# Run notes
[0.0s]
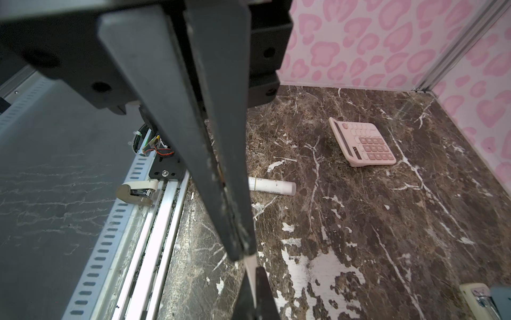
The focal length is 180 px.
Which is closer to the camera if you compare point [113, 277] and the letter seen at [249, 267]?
The letter seen at [249, 267] is closer.

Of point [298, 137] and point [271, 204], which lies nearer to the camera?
That's point [271, 204].

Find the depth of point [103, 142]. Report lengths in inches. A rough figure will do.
About 17 inches from the camera.

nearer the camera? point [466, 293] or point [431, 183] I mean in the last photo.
Point [466, 293], I think.

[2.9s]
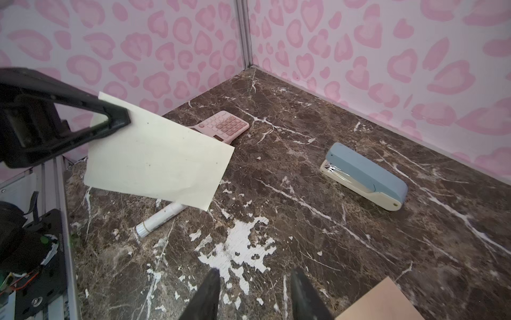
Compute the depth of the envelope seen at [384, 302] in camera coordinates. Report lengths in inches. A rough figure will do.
I'd say 10 inches.

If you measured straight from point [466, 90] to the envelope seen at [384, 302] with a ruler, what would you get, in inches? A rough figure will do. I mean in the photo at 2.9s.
16 inches or so.

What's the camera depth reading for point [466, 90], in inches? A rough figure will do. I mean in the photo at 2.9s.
Estimated at 13 inches.

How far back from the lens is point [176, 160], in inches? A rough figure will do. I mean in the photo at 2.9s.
The camera is 8 inches from point [176, 160].

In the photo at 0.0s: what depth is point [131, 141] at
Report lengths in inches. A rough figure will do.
17 inches, roughly.

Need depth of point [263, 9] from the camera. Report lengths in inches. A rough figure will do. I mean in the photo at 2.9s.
Maybe 24 inches.

